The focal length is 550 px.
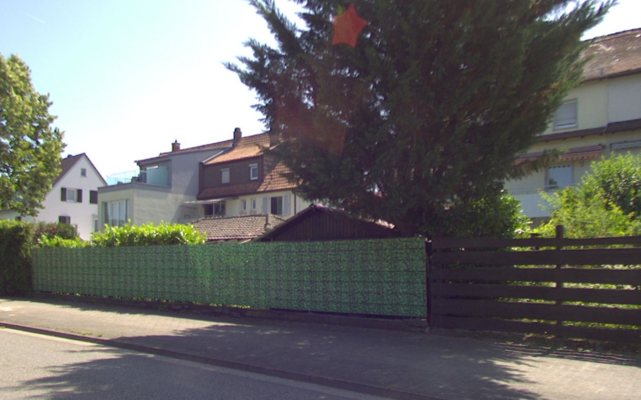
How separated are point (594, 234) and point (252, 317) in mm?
6714

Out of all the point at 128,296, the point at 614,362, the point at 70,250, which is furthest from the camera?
the point at 70,250

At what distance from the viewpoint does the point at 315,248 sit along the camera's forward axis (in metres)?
11.3

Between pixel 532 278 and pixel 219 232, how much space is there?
19031 mm

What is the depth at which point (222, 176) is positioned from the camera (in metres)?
42.1

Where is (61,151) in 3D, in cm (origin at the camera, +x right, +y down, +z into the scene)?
(-826, -154, 1691)

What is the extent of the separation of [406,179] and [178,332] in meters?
4.76

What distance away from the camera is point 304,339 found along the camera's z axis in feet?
30.7

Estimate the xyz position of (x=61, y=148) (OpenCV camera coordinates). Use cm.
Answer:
(-810, -160, 1656)

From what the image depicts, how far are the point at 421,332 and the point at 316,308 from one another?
2299 mm

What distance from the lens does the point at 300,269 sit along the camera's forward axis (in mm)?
11478

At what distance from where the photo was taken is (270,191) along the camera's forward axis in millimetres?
38214

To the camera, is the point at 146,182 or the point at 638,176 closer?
the point at 638,176

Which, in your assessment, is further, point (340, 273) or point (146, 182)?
point (146, 182)

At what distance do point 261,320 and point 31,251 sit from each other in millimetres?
10196

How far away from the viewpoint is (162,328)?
10354 millimetres

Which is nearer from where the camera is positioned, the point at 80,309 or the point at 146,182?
the point at 80,309

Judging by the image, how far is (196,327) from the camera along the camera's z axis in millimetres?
10559

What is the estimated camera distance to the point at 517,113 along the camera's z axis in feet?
29.0

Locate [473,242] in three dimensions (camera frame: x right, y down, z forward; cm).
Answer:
(249, 70, 952)

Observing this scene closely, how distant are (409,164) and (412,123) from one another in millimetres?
1194

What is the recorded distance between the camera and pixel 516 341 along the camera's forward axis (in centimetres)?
897

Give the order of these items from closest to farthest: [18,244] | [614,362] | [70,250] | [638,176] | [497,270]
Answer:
[614,362] < [497,270] < [70,250] < [18,244] < [638,176]
